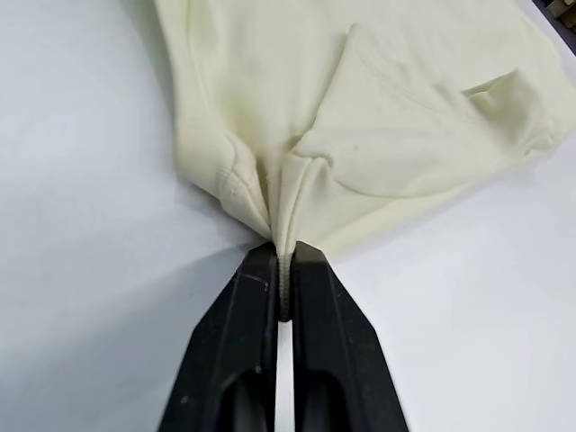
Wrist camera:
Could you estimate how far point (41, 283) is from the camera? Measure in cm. About 7.3 centimetres.
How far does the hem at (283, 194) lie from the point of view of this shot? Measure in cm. About 9.1 centimetres.
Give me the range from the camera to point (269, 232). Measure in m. About 0.090 metres.
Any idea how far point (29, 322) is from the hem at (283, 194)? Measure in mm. About 78 millimetres.
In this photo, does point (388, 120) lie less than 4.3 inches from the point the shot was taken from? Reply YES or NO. NO.
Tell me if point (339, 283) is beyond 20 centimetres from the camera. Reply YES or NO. NO.
